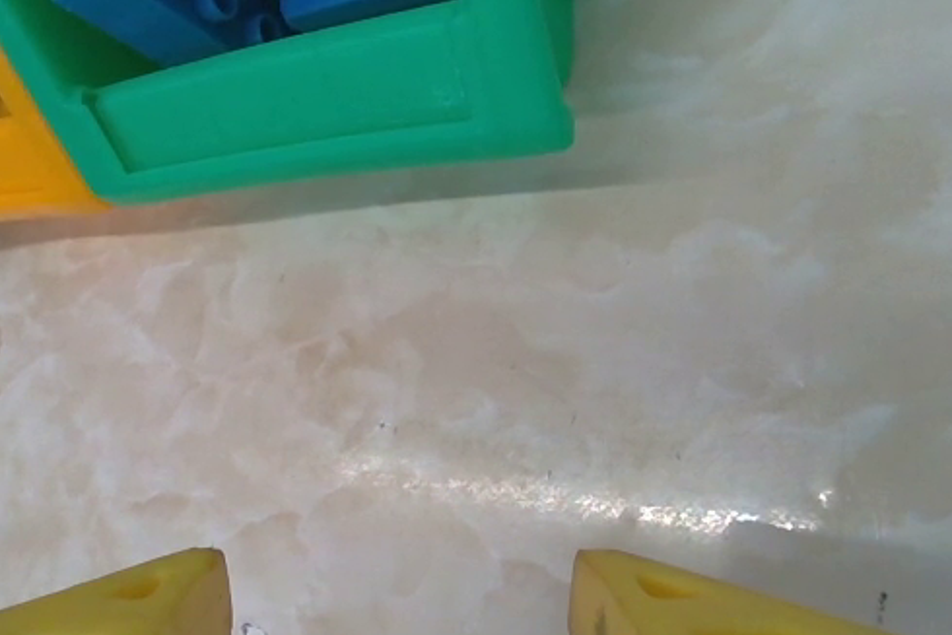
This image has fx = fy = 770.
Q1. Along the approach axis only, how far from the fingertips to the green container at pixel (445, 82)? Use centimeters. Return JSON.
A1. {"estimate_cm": 6.6}

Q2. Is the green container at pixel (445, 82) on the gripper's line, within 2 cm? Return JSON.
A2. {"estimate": false}

